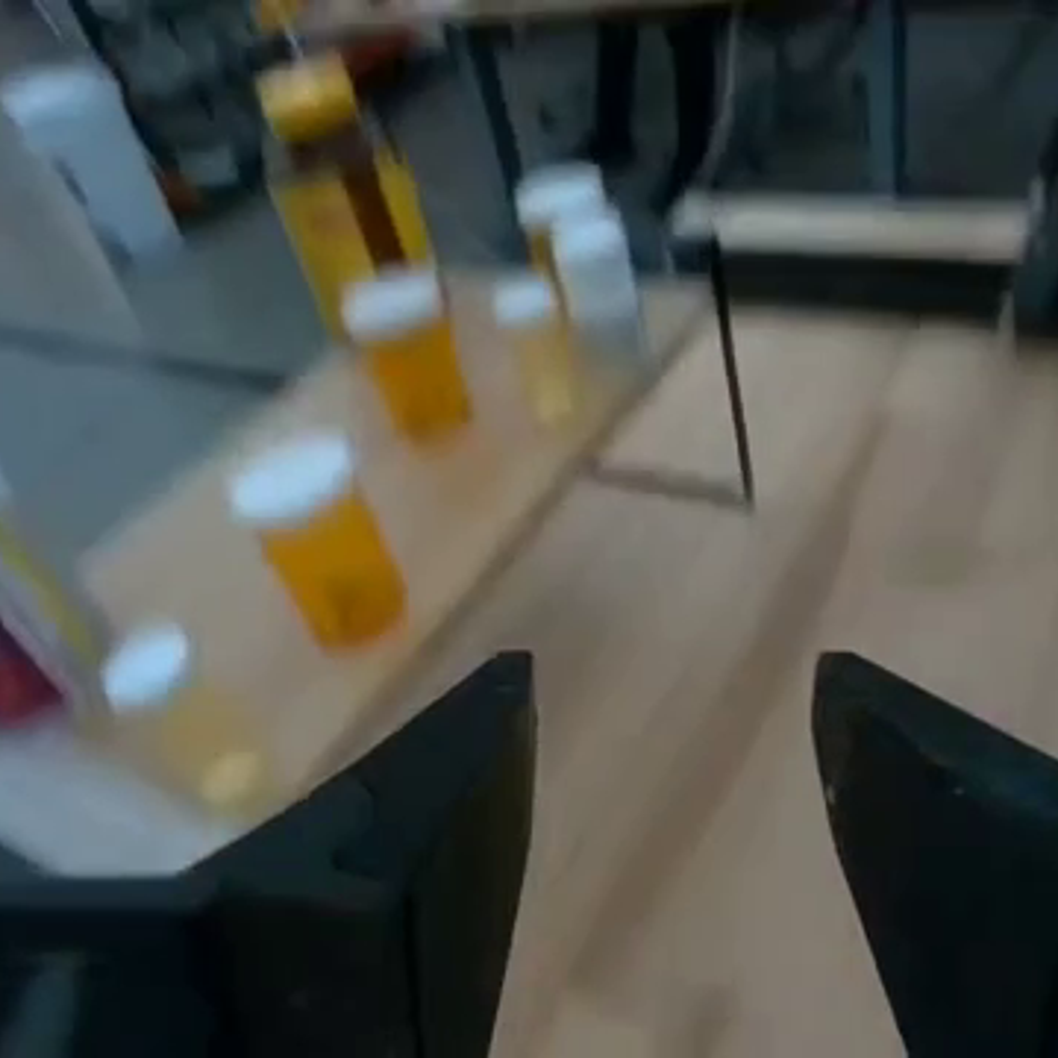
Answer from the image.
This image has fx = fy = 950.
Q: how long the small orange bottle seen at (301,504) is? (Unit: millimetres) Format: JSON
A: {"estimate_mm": 77}
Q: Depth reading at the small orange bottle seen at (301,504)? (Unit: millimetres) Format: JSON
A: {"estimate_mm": 320}
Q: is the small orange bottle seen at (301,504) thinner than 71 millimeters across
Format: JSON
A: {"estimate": true}
